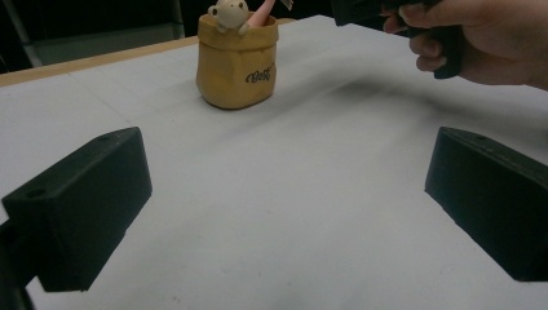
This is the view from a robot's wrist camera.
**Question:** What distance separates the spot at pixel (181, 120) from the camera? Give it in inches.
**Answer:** 10.5

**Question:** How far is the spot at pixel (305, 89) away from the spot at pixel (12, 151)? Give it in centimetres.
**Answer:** 27.9

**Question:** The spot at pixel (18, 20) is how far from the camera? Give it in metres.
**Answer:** 1.173

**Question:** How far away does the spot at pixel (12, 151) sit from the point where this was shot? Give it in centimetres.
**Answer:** 21.6

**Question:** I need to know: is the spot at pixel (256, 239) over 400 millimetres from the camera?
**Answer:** no

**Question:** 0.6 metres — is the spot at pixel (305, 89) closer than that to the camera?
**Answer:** yes

